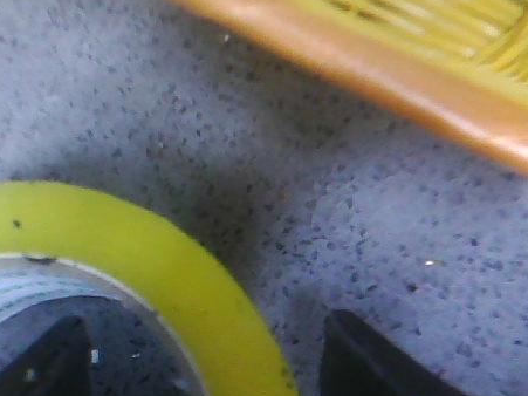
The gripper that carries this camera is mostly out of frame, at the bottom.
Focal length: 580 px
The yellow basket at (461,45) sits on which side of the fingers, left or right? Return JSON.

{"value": "right"}

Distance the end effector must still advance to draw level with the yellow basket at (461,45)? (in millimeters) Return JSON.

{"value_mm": 59}

